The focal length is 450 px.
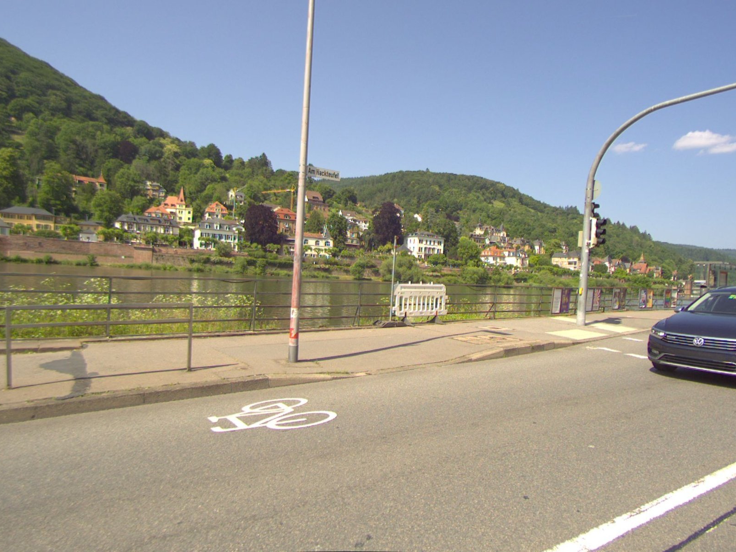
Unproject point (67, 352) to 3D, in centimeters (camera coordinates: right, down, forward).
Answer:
(-463, 113, 680)

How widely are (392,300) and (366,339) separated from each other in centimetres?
268

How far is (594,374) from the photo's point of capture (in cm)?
735

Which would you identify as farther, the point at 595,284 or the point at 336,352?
the point at 595,284

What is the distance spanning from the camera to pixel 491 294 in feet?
47.2

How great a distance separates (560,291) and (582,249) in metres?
3.00

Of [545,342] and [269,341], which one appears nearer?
[269,341]

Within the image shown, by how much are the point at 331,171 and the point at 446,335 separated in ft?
14.8

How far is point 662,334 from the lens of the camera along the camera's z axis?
313 inches

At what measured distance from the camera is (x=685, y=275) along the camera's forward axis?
24152 mm

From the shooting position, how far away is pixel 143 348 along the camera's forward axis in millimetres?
7285

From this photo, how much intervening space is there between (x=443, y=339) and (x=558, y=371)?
2.53 metres

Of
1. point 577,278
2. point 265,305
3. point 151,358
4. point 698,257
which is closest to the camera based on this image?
point 151,358

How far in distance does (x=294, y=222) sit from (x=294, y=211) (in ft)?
0.51

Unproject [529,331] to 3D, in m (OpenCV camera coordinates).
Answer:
(3.99, 1.33, 11.39)

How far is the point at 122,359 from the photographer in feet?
21.1

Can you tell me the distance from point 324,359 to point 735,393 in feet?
19.2

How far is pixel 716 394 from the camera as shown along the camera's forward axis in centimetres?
644

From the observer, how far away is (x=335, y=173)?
24.4ft

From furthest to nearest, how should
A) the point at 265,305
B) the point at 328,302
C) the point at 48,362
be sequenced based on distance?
the point at 328,302 → the point at 265,305 → the point at 48,362

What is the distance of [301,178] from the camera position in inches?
275

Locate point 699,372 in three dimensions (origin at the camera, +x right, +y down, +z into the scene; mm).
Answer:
(5406, 1519, 7574)

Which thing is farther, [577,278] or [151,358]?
[577,278]
